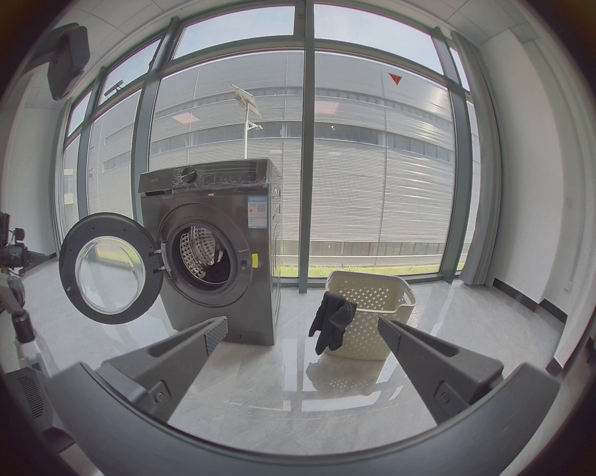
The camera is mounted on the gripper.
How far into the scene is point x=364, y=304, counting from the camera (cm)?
78.9 centimetres

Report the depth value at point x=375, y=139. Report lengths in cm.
104.0 centimetres

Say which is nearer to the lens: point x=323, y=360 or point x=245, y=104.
point x=323, y=360

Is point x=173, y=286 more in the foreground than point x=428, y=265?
yes

